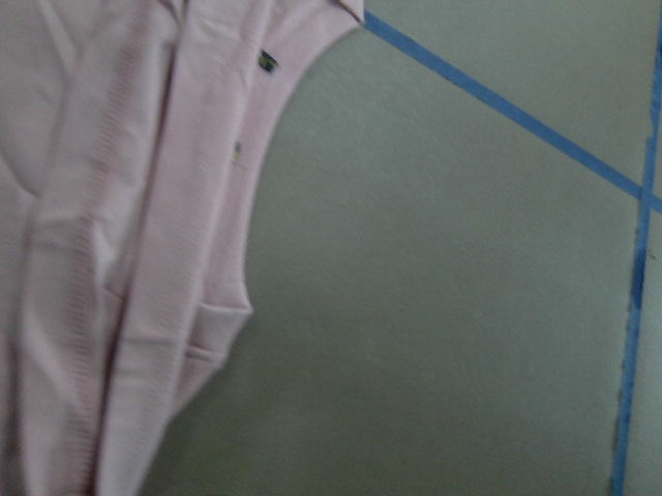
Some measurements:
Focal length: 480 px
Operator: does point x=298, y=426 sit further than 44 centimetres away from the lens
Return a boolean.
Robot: False
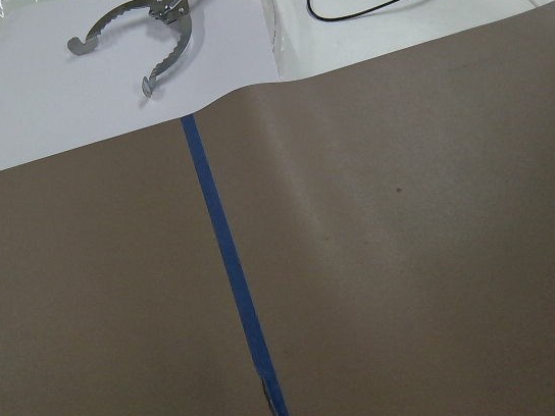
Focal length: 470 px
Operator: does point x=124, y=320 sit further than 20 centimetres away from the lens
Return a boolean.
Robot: True
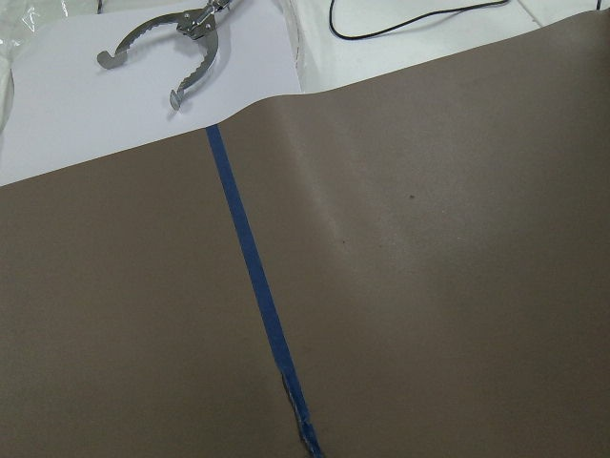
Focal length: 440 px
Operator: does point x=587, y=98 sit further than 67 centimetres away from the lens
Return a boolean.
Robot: False
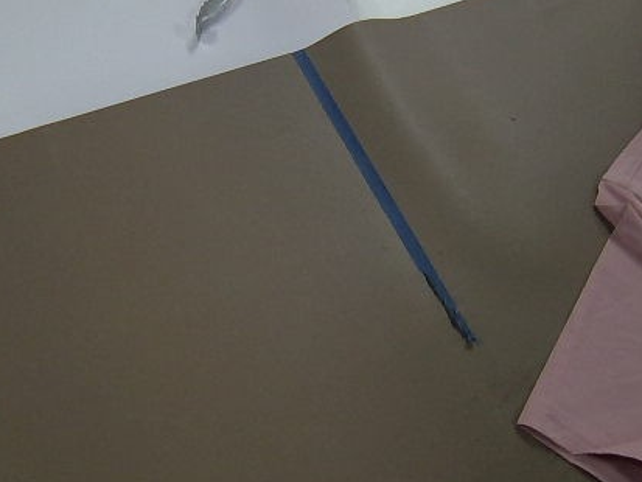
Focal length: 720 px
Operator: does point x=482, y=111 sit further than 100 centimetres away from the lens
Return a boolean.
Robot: False
